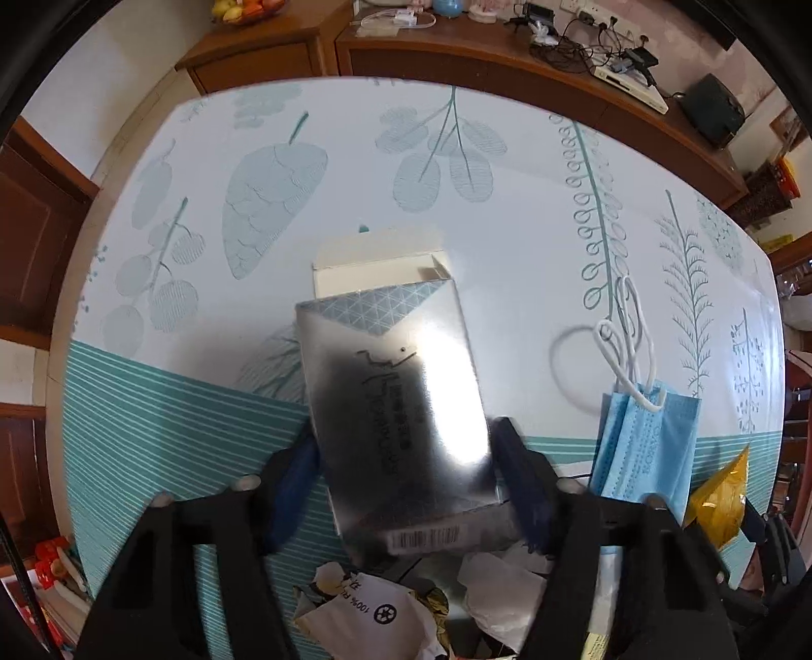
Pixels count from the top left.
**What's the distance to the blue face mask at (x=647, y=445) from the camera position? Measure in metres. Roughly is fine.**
0.11m

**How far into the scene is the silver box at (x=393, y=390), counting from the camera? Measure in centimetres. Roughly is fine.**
10cm

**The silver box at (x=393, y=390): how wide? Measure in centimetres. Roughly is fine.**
6cm

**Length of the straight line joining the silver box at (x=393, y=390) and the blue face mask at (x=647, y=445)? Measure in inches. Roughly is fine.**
5in

